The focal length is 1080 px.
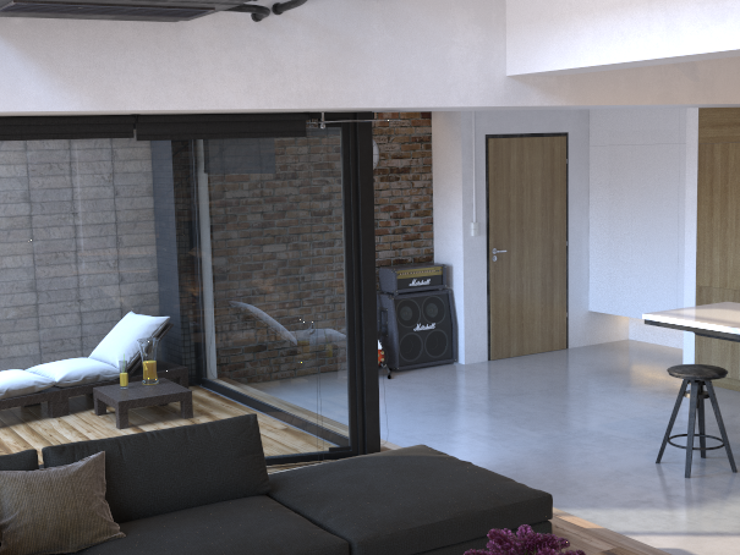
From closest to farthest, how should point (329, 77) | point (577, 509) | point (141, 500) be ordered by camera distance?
1. point (141, 500)
2. point (329, 77)
3. point (577, 509)

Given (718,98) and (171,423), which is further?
(718,98)

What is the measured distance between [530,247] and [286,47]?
5.45 meters

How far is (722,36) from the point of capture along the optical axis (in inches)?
194

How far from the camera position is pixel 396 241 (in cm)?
1023

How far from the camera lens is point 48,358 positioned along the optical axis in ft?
19.8

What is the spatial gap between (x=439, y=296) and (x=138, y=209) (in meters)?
4.56

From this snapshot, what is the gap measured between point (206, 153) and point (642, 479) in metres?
3.26

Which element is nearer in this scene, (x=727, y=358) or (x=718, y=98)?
(x=718, y=98)

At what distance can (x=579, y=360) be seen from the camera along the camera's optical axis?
10277mm

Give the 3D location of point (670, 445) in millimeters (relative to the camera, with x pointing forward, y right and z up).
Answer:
(7336, 2016, -1129)

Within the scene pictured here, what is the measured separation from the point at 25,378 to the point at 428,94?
9.00 feet

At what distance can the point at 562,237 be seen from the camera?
1067 cm

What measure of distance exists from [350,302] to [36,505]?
9.09 ft

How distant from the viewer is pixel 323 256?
6.38m

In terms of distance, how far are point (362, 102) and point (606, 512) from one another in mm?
2619

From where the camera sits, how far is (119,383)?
6149 millimetres

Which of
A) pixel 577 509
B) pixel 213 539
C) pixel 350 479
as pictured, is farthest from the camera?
pixel 577 509

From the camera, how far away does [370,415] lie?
21.4ft

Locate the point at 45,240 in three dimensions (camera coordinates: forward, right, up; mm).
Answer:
(5958, -1798, 207)

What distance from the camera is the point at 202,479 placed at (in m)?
4.54

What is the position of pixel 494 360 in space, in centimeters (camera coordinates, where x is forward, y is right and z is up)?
(1037, 119, -79)

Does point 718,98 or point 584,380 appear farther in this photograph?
point 584,380
